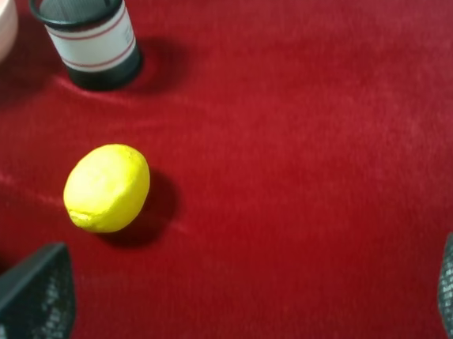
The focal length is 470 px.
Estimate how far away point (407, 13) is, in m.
0.534
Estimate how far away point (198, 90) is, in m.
0.498
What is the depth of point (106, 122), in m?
0.483
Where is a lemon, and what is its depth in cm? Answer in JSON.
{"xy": [107, 188], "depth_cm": 37.9}
